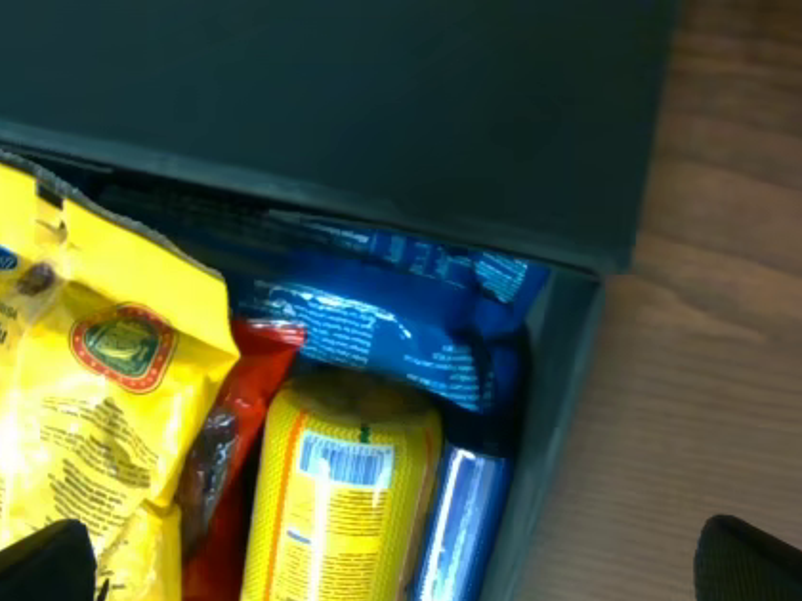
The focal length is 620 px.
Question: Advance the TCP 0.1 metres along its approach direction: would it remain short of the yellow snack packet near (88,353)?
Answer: No.

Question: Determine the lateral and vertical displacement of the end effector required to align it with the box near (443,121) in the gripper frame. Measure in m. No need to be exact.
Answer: right by 0.01, then up by 0.06

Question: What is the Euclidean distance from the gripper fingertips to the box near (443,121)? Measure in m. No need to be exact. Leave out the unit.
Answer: 0.10

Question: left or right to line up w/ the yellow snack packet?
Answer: left

